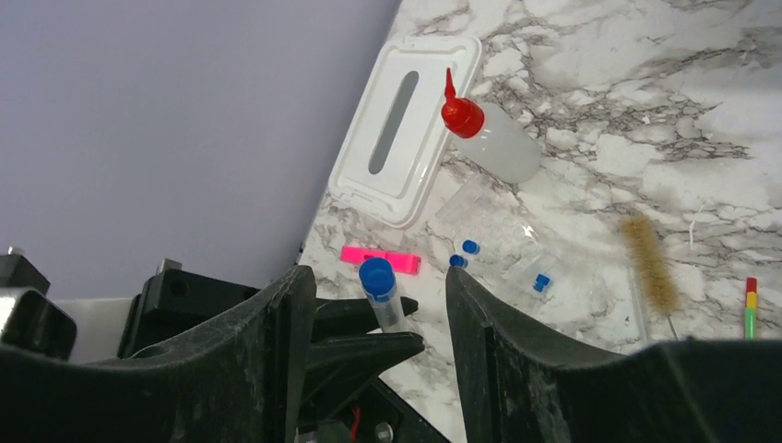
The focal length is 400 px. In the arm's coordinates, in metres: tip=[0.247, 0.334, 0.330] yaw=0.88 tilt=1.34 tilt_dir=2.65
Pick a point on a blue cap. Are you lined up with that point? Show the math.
Blue cap: pixel (375, 272)
Spot straight below the gripper: (384, 276)
Error right in the picture ≈ -0.005 m
Error up in the picture ≈ 0.003 m
Picture right, in the arm's axes = (cos(yaw), sin(yaw)) = (cos(0.88), sin(0.88)) = (0.637, 0.771)
Picture up, in the arm's axes = (-sin(yaw), cos(yaw)) = (-0.771, 0.637)
Move = error right · picture right + error up · picture up = -0.005 · (0.637, 0.771) + 0.003 · (-0.771, 0.637) = (-0.005, -0.002) m
Target = tip + move = (0.247, 0.334) + (-0.005, -0.002) = (0.242, 0.332) m
Distance to move = √((-0.005)² + (-0.002)²) = 0.005 m
Lined up (within 0.02 m)? 0.005 < 0.02, so yes
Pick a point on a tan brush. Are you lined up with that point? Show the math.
Tan brush: pixel (636, 225)
Spot straight below the gripper: (384, 276)
Error right in the picture ≈ 0.041 m
Error up in the picture ≈ 0.100 m
Picture right, in the arm's axes = (cos(yaw), sin(yaw)) = (cos(0.88), sin(0.88)) = (0.637, 0.771)
Picture up, in the arm's axes = (-sin(yaw), cos(yaw)) = (-0.771, 0.637)
Move = error right · picture right + error up · picture up = 0.041 · (0.637, 0.771) + 0.100 · (-0.771, 0.637) = (-0.051, 0.095) m
Target = tip + move = (0.247, 0.334) + (-0.051, 0.095) = (0.196, 0.429) m
Distance to move = √((-0.051)² + 0.095²) = 0.108 m
Lined up (within 0.02 m)? 0.108 ≥ 0.02, so no
